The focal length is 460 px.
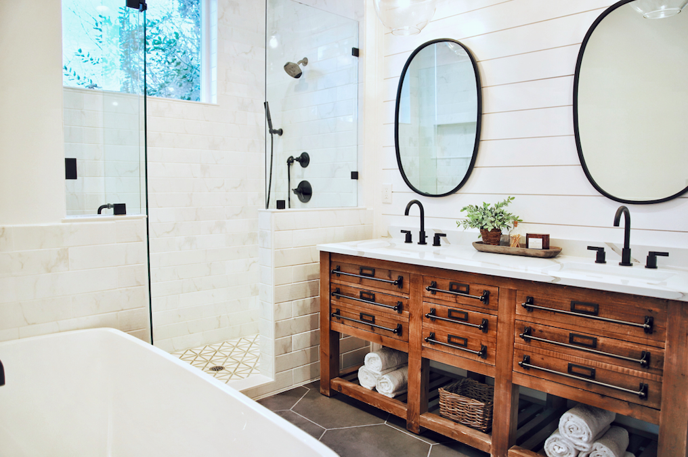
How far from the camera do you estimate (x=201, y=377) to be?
1613 millimetres

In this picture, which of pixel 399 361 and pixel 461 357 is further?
pixel 399 361

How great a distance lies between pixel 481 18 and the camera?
8.38 feet

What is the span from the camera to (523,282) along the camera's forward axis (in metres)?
1.82

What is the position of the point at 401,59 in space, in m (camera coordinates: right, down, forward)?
(0.37, -1.10, 2.98)

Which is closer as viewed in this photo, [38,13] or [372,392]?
[38,13]

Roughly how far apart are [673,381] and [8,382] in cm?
238

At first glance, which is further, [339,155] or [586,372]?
[339,155]

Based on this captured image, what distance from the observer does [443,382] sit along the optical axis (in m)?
2.78

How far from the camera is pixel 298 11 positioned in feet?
9.28

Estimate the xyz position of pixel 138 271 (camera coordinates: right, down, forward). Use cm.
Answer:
(-100, 21, 223)

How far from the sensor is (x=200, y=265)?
354 cm

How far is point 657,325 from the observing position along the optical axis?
4.99ft

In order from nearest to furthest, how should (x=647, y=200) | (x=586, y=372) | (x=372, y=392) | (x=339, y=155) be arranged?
(x=586, y=372) < (x=647, y=200) < (x=372, y=392) < (x=339, y=155)

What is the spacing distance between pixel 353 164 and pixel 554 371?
1.83 m

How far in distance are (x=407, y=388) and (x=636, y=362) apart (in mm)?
1199

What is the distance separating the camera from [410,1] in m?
1.87

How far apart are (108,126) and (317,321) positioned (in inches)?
63.7

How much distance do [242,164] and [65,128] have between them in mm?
1759

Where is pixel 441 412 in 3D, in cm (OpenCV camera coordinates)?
(47, 89, 221)

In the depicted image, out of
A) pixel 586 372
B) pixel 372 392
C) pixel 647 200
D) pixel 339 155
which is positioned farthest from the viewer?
pixel 339 155

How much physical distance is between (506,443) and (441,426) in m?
0.31

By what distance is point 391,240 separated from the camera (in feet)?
9.71
